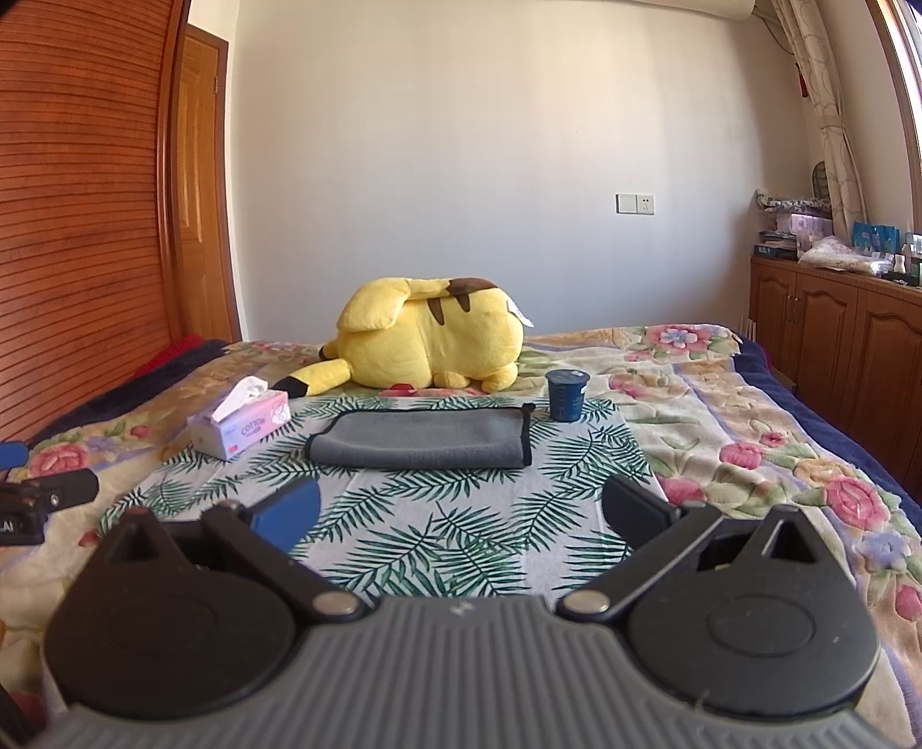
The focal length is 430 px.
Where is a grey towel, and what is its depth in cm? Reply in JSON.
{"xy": [475, 438], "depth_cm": 56.6}
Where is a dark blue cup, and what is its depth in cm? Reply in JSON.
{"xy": [565, 383], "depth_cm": 60.6}
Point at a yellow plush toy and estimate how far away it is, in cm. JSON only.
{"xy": [404, 331], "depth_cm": 82.3}
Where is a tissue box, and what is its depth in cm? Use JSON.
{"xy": [225, 438], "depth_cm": 52.5}
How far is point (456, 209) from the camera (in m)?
1.706
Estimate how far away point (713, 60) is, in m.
1.287
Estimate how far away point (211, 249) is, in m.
1.707
